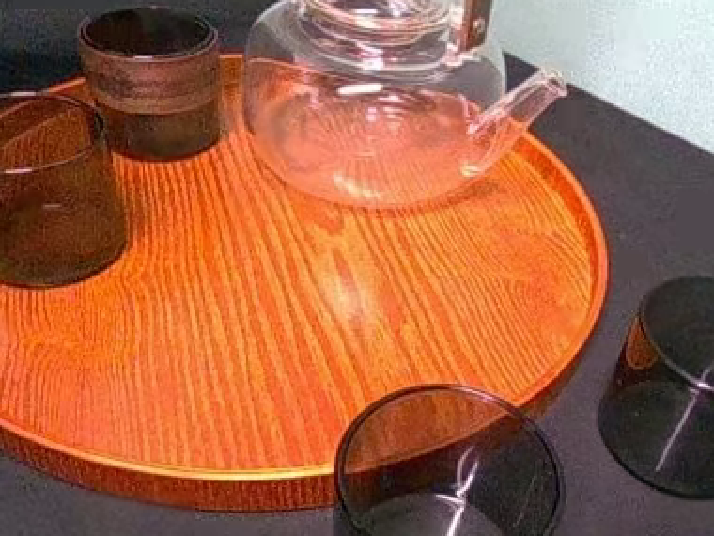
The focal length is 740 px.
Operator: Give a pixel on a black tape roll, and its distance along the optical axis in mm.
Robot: I can't see the black tape roll here.
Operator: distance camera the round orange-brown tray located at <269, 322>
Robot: 331 millimeters or so.
